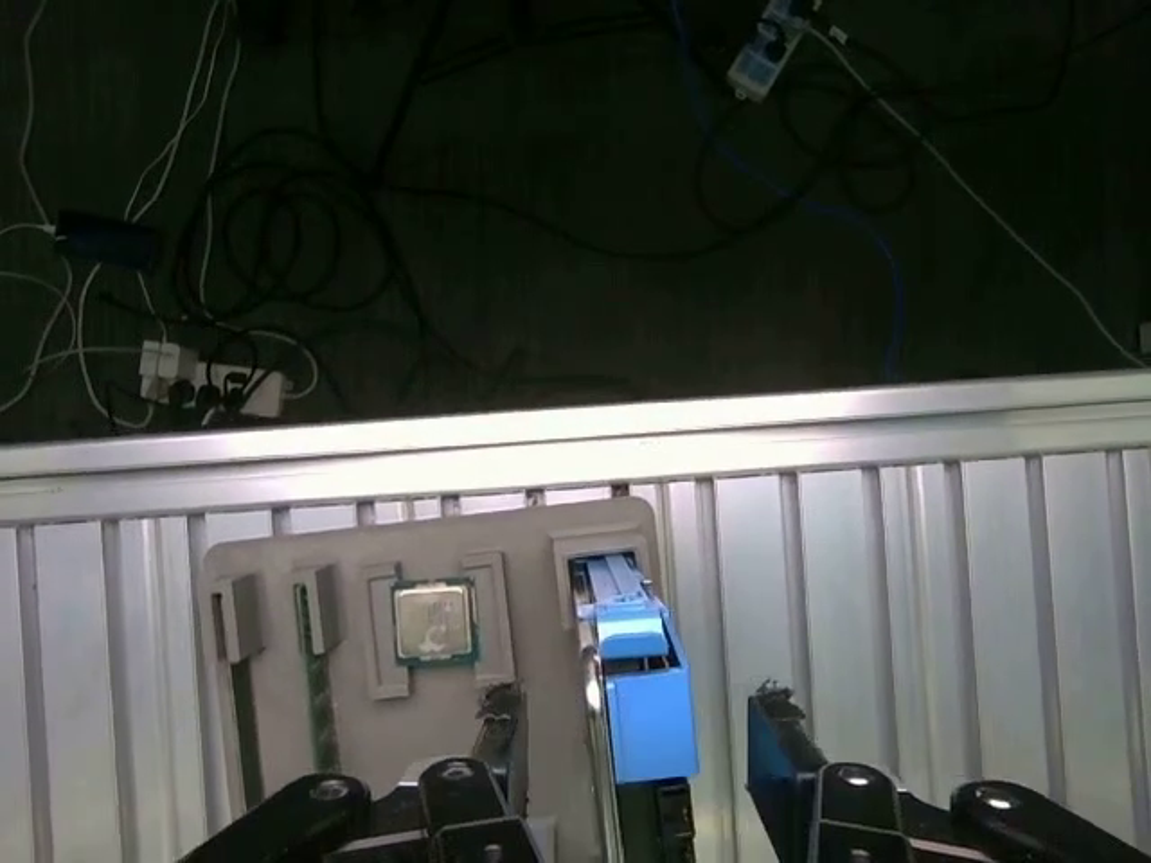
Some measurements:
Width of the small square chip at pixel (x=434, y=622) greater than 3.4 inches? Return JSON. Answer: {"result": false}
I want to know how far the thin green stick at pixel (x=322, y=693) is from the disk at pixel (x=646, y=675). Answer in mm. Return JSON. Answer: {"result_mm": 194}
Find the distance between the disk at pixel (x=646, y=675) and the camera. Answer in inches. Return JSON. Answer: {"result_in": 7}
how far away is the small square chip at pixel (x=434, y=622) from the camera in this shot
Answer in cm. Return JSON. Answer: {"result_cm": 31}
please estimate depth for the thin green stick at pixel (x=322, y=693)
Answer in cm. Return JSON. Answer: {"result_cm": 31}
